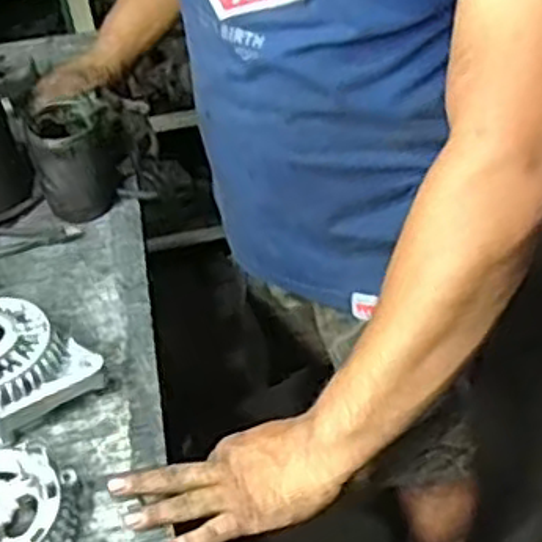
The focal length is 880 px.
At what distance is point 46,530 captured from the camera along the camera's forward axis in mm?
670

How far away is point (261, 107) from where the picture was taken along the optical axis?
810 mm

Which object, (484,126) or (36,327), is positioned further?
(36,327)

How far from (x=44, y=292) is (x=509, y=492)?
109.1 centimetres

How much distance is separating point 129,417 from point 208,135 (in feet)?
1.02

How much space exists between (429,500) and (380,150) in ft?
2.07

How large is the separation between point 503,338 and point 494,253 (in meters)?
1.42

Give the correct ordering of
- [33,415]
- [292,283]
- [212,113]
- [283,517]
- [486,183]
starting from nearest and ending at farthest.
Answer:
1. [486,183]
2. [283,517]
3. [33,415]
4. [212,113]
5. [292,283]

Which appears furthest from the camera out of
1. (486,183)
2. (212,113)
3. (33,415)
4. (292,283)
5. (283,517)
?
(292,283)

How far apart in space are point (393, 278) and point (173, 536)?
268 millimetres

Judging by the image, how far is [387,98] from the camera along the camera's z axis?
0.77m

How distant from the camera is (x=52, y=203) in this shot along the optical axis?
3.180 feet

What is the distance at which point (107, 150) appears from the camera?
99.6 cm

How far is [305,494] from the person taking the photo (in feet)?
2.19

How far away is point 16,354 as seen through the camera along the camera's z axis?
766 millimetres

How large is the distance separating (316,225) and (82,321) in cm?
25.0

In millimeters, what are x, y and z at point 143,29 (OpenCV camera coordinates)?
(-154, -293, 1087)

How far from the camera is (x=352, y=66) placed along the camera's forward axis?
2.492 ft

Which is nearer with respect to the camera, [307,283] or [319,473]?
[319,473]

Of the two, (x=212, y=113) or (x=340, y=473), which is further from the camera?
(x=212, y=113)

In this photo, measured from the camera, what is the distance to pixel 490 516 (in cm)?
160.9

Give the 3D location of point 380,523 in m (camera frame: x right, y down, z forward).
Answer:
(0.197, 0.453, 1.564)

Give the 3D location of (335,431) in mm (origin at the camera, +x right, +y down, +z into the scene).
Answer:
(48, 120, 658)
